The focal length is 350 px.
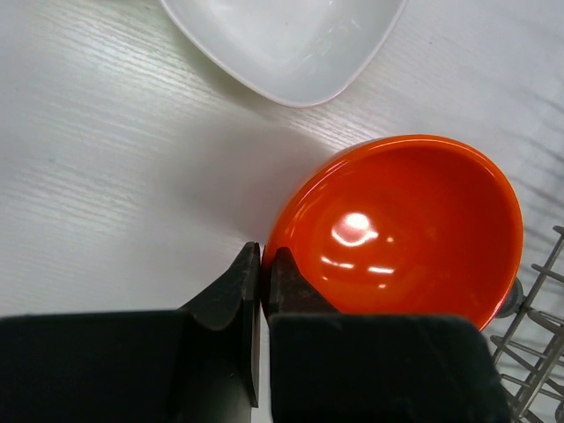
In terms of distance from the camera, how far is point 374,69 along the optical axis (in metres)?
0.20

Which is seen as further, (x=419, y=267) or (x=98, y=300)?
(x=98, y=300)

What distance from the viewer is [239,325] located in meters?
0.07

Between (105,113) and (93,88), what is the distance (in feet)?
0.04

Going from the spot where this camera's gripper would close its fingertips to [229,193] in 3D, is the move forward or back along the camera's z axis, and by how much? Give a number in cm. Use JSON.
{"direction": "forward", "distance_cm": 5.2}

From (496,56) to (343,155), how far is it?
17.5 centimetres

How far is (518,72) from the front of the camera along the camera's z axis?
0.23 meters

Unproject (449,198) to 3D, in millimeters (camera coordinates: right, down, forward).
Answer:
(75, -8, 156)

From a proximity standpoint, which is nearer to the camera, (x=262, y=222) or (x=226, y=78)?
(x=226, y=78)

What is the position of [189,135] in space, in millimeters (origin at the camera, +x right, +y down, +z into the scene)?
(-51, -44, 187)

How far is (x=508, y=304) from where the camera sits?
239mm

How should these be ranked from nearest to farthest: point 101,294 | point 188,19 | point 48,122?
1. point 188,19
2. point 48,122
3. point 101,294

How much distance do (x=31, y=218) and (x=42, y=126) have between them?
49mm

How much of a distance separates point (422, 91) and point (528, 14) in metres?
0.09

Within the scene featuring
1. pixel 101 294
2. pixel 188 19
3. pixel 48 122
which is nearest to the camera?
pixel 188 19

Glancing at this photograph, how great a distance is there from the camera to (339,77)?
0.527ft

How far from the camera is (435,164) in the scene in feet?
0.47

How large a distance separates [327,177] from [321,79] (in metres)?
0.07

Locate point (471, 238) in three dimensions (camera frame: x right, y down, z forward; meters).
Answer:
(0.086, 0.010, 0.158)

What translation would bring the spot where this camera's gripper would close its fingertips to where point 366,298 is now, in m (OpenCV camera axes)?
(0.048, 0.026, 0.027)

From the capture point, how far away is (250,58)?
0.578 feet

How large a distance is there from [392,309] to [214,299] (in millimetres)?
119

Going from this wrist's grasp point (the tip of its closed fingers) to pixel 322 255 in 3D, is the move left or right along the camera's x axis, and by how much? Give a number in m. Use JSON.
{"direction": "right", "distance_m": 0.025}

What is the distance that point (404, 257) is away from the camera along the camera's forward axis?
0.18 metres

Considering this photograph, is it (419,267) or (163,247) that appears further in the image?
(163,247)

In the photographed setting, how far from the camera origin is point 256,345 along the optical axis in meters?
0.10

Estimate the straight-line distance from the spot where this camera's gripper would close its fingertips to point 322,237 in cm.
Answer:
3.1
